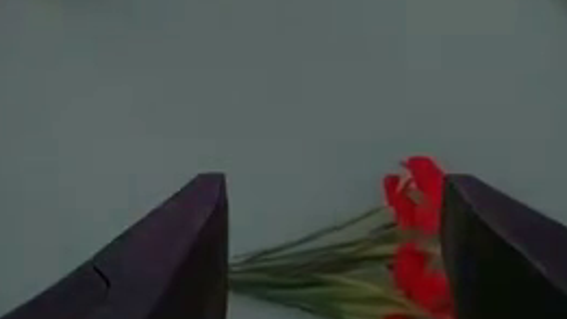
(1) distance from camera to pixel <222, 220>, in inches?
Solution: The camera is 3.7 in from pixel <222, 220>.
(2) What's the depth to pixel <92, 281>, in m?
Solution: It's about 0.072 m away.
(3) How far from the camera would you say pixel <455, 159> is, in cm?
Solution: Estimated at 43.4 cm.
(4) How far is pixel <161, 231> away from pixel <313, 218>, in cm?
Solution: The distance is about 36.9 cm.
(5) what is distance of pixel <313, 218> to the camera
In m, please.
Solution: Looks like 0.451 m.
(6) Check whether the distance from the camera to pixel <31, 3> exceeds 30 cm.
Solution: Yes
